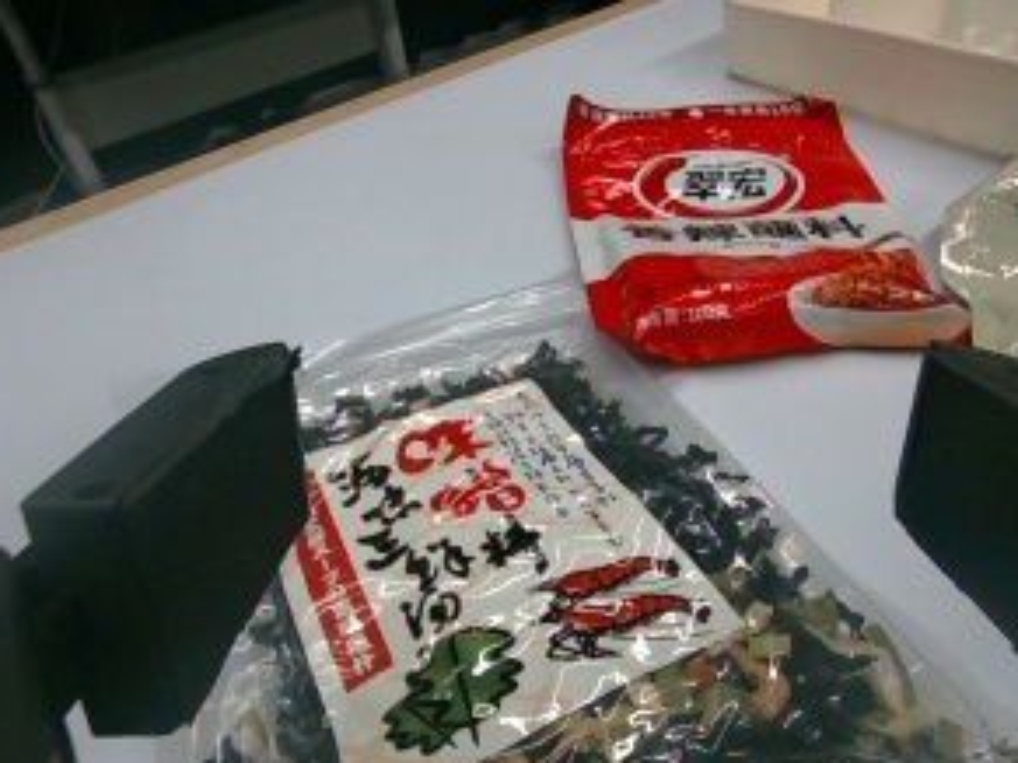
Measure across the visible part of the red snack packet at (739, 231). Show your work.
Physical size ≈ 15.3 cm
Opposite edges: (575, 231), (900, 231)
Size in pixels = 900 - 575 = 325 px
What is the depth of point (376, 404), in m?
0.271
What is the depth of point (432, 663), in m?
0.185
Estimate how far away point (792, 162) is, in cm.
40.3
